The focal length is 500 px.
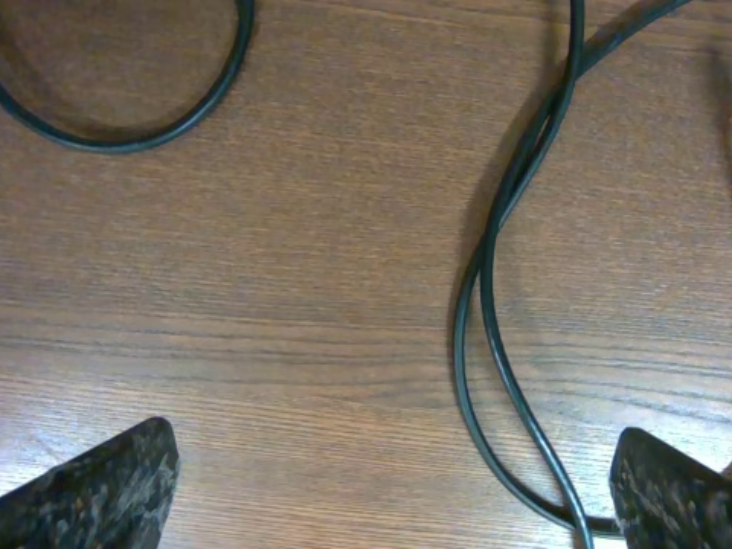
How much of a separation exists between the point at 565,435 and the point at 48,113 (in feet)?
0.90

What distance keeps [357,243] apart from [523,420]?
11.1 cm

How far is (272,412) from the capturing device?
0.23 metres

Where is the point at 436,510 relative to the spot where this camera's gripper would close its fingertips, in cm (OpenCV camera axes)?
(2.7, 7.8, 13.8)

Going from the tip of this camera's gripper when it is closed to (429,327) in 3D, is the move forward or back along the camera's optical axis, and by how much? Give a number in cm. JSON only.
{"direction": "forward", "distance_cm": 12.9}

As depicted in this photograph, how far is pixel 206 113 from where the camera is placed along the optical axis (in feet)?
0.72

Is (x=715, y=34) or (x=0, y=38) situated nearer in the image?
(x=715, y=34)

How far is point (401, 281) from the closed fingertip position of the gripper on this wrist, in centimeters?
13.2

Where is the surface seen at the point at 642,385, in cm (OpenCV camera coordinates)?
(12.9, 5.1, 21.9)

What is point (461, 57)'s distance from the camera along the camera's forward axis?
212 mm

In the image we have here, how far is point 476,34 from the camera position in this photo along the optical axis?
210 mm

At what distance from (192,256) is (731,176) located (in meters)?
0.24

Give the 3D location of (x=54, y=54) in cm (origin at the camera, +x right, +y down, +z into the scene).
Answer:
(-13.5, -9.6, 22.5)

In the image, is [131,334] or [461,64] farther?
[131,334]

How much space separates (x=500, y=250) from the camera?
0.717ft

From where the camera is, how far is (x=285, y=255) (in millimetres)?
226

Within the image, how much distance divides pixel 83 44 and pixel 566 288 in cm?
23.8

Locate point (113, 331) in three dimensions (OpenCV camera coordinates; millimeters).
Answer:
(-115, 26, 235)

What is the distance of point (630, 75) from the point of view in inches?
8.14

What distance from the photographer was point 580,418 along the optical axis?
0.732 ft

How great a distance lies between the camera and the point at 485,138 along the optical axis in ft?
0.70

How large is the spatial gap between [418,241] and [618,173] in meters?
0.09

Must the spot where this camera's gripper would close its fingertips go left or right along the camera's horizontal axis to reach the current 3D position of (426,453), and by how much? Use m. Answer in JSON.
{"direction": "right", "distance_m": 0.022}

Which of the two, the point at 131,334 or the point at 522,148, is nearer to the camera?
the point at 522,148

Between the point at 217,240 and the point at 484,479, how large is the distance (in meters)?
0.17
